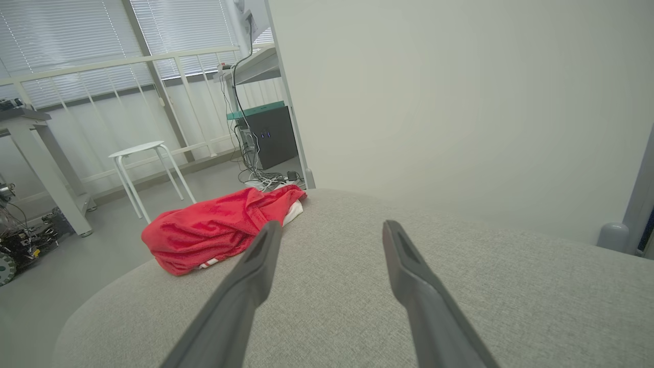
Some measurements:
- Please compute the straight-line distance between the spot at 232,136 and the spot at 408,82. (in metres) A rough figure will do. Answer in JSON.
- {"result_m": 2.4}
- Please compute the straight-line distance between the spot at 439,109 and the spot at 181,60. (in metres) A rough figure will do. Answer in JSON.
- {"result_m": 2.5}
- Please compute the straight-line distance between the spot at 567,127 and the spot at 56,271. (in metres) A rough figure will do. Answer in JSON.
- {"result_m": 2.1}
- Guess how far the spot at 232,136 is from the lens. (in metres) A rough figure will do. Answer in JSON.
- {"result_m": 2.7}
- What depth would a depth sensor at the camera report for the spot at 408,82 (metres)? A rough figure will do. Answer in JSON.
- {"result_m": 0.6}
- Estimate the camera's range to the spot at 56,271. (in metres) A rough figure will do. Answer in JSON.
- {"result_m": 1.3}
